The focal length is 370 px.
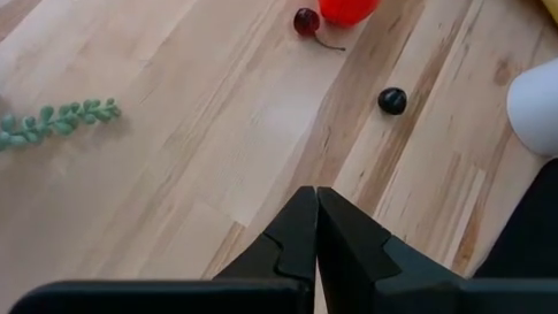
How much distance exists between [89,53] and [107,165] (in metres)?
0.086

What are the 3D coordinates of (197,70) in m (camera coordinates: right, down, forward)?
(-0.066, -0.069, 0.299)

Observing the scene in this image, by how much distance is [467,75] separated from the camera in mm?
370

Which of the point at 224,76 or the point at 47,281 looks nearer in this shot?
the point at 47,281

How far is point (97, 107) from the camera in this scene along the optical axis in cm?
26.8

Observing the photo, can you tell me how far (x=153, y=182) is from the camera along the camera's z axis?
0.911ft

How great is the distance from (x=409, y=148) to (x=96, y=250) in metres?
0.267

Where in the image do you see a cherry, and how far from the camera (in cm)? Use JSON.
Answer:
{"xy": [307, 21], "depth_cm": 31.2}

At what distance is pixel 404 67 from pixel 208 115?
0.630 ft

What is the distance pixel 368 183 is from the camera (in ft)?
1.060

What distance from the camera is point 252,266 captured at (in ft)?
0.206

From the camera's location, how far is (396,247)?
2.74 inches

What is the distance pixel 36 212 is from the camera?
0.837ft

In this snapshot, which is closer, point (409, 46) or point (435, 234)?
point (435, 234)

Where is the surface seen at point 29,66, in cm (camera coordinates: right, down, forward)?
(-17.9, -6.5, 26.7)

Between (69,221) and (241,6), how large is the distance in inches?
8.43

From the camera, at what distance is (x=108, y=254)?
26.3 cm
